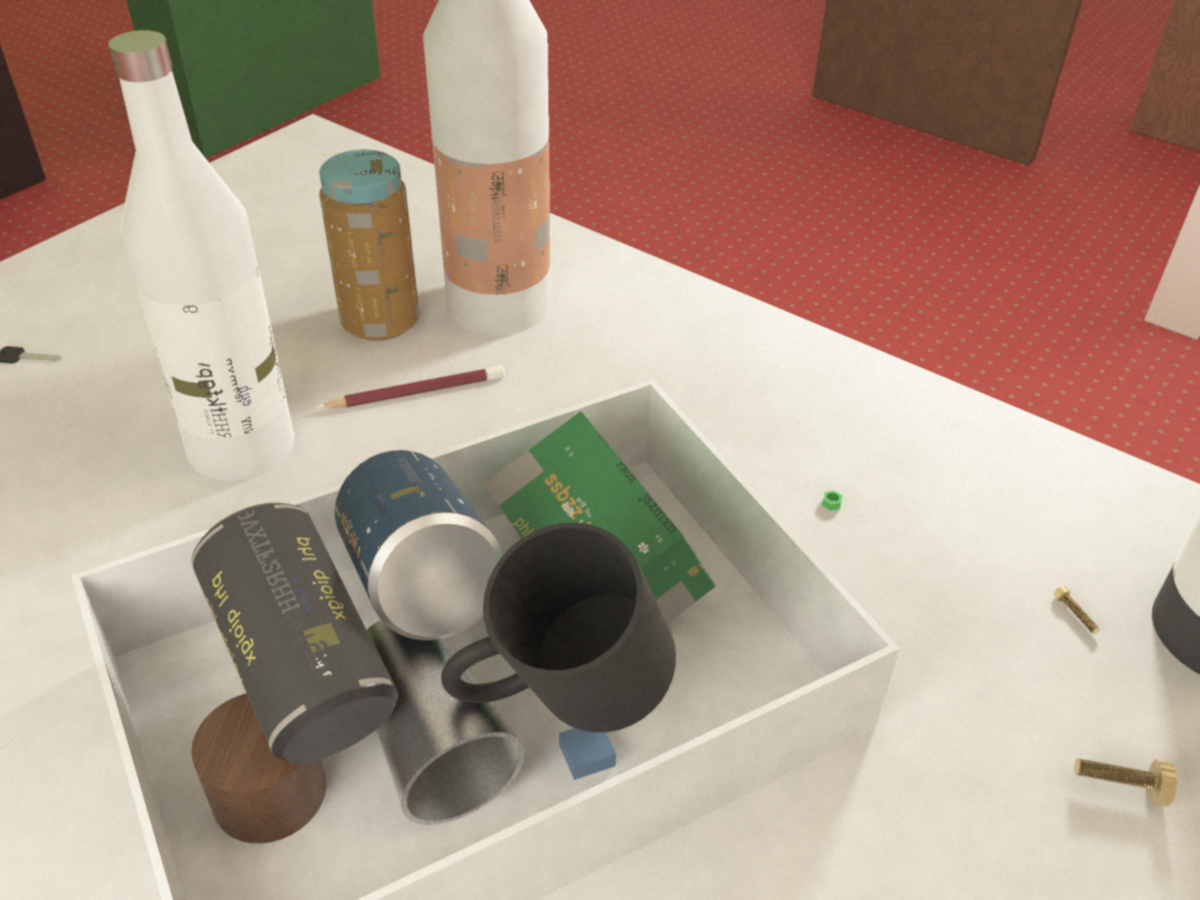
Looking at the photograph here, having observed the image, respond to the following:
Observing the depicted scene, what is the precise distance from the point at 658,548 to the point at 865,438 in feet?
0.891

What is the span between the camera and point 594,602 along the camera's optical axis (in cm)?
64.1

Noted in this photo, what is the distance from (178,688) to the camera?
680 millimetres

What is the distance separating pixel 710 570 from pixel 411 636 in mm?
222

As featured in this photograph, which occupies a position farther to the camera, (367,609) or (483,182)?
(483,182)

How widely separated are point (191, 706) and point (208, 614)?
0.208ft

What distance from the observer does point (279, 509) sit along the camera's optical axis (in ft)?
1.977

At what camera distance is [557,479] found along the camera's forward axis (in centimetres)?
70.8

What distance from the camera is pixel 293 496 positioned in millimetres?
804

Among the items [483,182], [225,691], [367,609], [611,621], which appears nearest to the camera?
[611,621]

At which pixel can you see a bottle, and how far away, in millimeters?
[197, 280], 704 millimeters

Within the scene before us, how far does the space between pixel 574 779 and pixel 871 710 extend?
6.76 inches

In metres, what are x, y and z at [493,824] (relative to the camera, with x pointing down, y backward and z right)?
(0.201, -0.618, -0.057)

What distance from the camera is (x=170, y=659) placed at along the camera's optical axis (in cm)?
69.5

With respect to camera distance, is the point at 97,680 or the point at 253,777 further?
the point at 97,680

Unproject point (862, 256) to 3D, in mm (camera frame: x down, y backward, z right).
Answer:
(-371, -2211, 503)

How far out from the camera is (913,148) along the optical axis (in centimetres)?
253.8

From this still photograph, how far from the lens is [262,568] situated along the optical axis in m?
0.578

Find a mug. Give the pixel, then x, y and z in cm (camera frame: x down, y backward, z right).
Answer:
[569,625], at (9.7, -63.8, -1.7)
